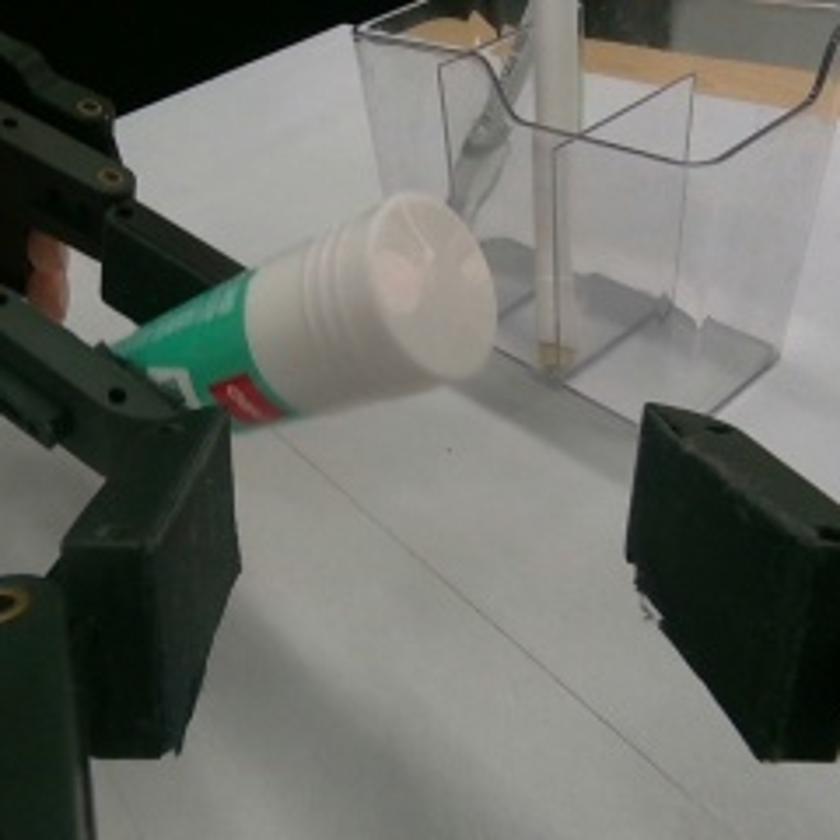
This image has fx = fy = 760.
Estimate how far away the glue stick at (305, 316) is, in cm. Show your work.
Actual size ≈ 2.4 cm
Opposite edges: (274, 256), (349, 403)
Size in the image = sqrt((349 - 274)^2 + (403 - 256)^2) = 165 px
Distance from the camera = focal length * actual size / size in the image = 760 * 2.4 / 165 = 11.1 cm
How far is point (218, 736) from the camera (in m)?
0.179
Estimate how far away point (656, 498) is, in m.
0.092
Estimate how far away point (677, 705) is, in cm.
16.5
